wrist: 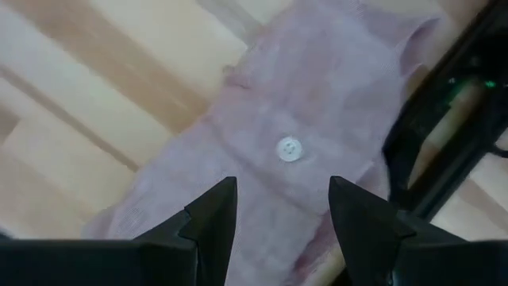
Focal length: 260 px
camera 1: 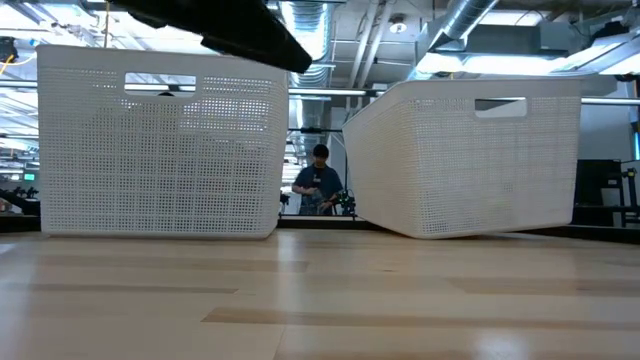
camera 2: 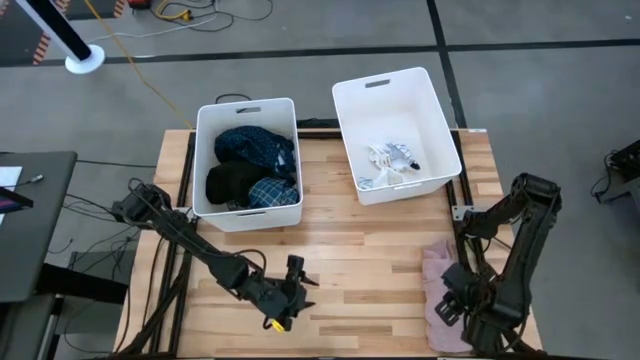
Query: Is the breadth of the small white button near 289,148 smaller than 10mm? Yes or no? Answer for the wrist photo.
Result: No
